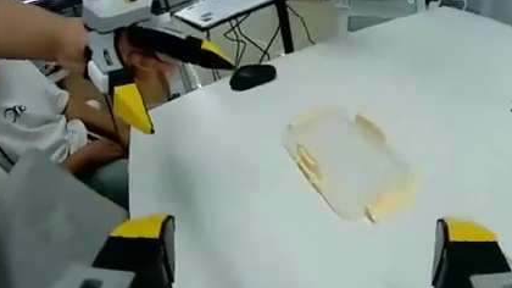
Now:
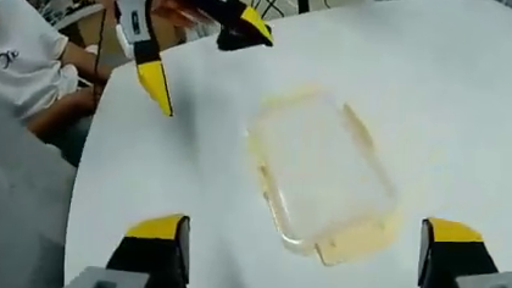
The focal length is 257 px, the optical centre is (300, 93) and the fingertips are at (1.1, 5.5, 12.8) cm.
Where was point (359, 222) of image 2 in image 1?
[389, 192]
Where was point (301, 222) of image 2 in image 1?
[346, 199]
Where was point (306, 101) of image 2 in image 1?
[324, 118]
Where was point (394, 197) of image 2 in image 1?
[409, 170]
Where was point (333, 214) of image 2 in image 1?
[368, 189]
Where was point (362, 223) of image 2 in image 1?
[391, 192]
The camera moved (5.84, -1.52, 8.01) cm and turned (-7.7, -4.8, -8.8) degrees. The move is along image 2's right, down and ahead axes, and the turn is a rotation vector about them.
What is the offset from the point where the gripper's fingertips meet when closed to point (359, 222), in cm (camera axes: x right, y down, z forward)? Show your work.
Match in image 1: (389, 192)
Lens distortion: large, but it has little effect on this depth
Without the rotation = (389, 192) rotated by (7.7, 4.8, 8.8) degrees = (396, 170)
Disparity in y = 170 - 222 = -52 px
Pixels from centre = 170 - 93 = 77 px
Depth = (focal length × move down - pixels from centre × move ahead) / disparity = (257 × (-1.52) - 77 × 8.01) / (-52) = (-390.64 - 616.77) / (-52) = -1007.41 / (-52) = 19.4 cm
Right of the camera ≈ 5.0 cm
Down from the camera ≈ 10.9 cm
Offset = (right, down, depth) - fingertips = (5.0, 10.9, 19.4) - (1.1, 5.5, 12.8) = (3.9, 5.4, 6.6) cm
Would closing now pinch that exact spot? no
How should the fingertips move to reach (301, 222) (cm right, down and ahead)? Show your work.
Match in image 1: (346, 199)
Lens distortion: large, but it has little effect on this depth
Without the rotation = (346, 199) rotated by (7.7, 4.8, 8.8) degrees = (352, 169)
Disparity in y = 169 - 222 = -53 px
Pixels from centre = 169 - 93 = 76 px
Depth = (focal length × move down - pixels from centre × move ahead) / disparity = (257 × (-1.52) - 76 × 8.01) / (-53) = (-390.64 - 608.76) / (-53) = -999.4 / (-53) = 18.9 cm
Right of the camera ≈ 0.1 cm
Down from the camera ≈ 10.4 cm
Offset = (right, down, depth) - fingertips = (0.1, 10.4, 18.9) - (1.1, 5.5, 12.8) = (-1.0, 4.9, 6.1) cm
Would closing now pinch that exact spot? no
